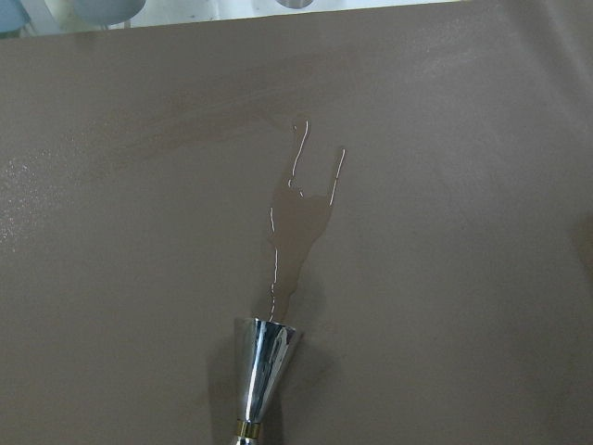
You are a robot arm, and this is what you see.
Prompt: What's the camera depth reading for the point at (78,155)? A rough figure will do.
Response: about 35 cm

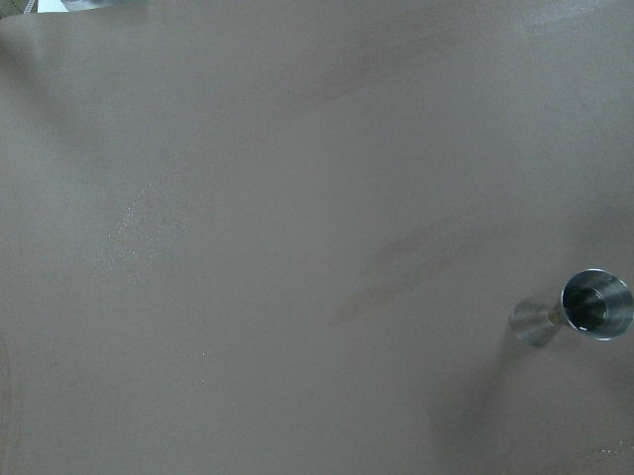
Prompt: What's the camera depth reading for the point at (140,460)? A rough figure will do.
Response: about 41 cm

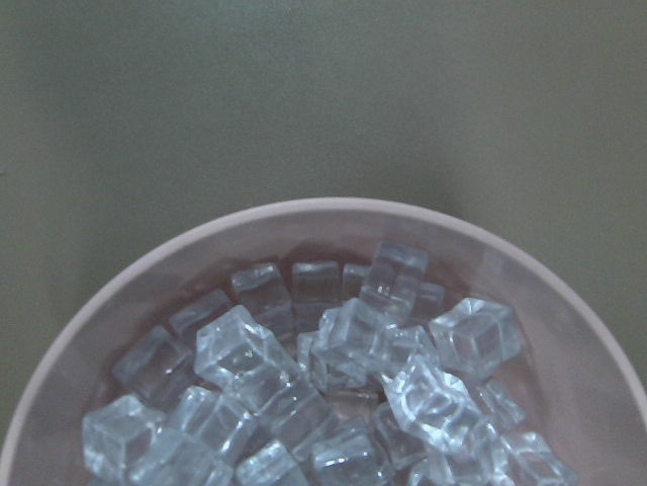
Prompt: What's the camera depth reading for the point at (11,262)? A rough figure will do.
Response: about 23 cm

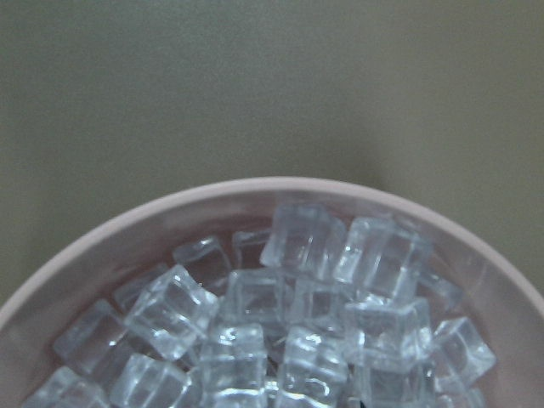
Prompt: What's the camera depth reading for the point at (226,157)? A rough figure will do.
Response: about 21 cm

